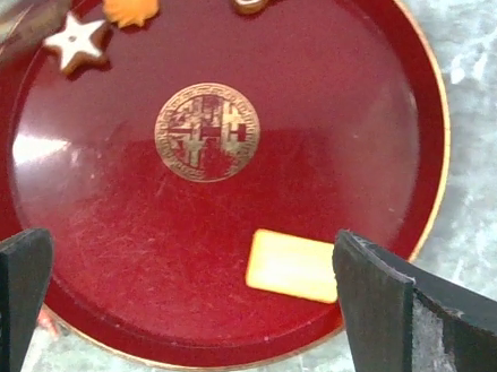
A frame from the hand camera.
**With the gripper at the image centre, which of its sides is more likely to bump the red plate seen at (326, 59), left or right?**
Right

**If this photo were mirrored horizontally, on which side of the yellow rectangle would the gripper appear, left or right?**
Right

